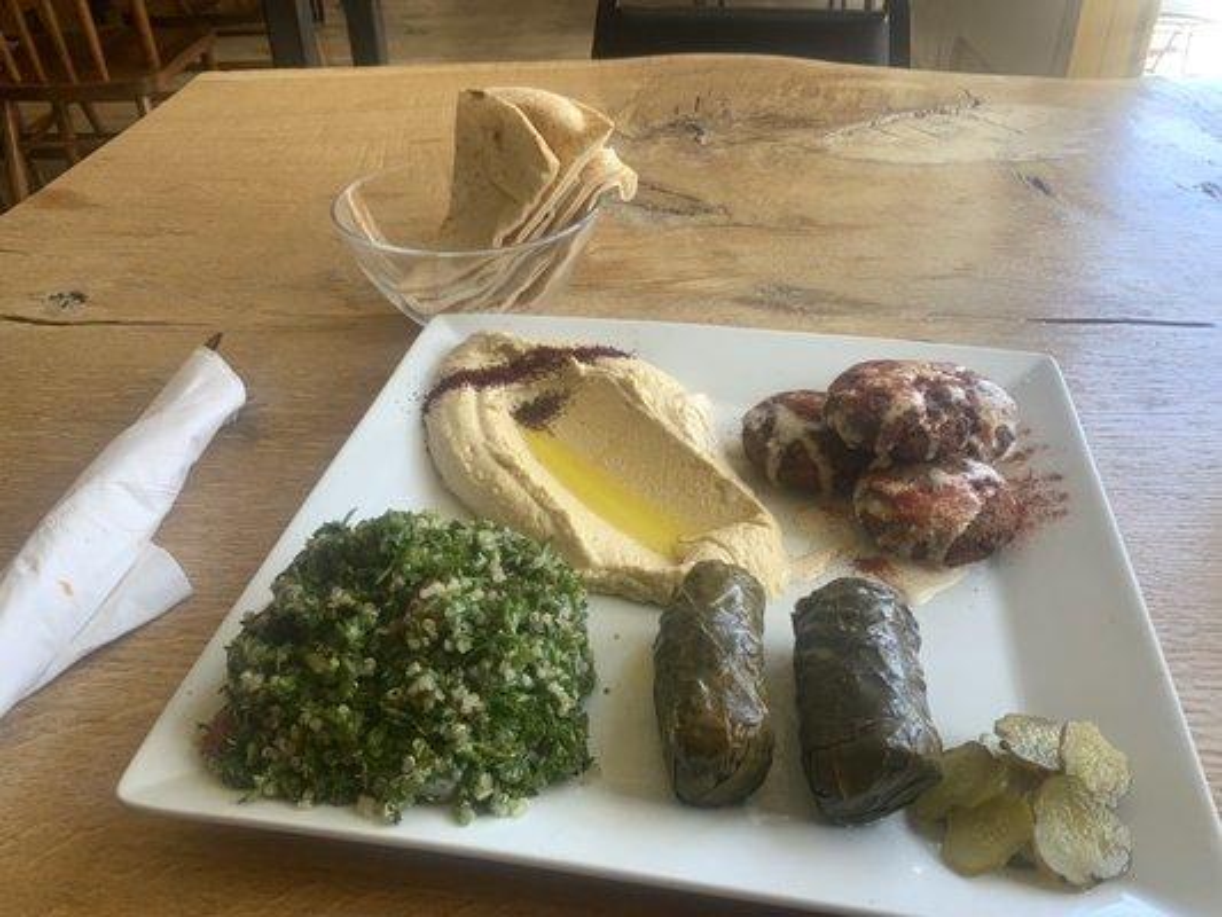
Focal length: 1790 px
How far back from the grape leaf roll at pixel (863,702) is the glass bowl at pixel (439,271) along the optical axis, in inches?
about 8.7 inches
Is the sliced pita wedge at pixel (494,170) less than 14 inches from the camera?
no
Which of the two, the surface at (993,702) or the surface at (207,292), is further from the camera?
the surface at (207,292)
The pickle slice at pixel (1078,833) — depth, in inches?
about 19.4 inches
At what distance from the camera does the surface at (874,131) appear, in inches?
about 37.4 inches
